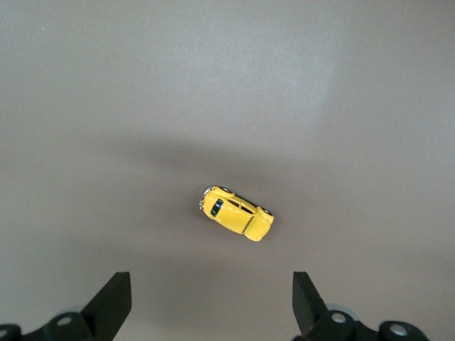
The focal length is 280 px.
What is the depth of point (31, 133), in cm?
38.5
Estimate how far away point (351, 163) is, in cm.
39.9
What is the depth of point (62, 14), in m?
0.351
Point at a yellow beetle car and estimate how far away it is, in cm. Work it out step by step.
Location: (240, 216)
Endpoints: (202, 195), (268, 230)
Span in the image = √((268 − 202)² + (230 − 195)²) = 75 px
Physical span ≈ 10.7 cm
Distance from the camera = focal length × physical span / span in the image = 280 × 10.7 / 75 = 39.9 cm
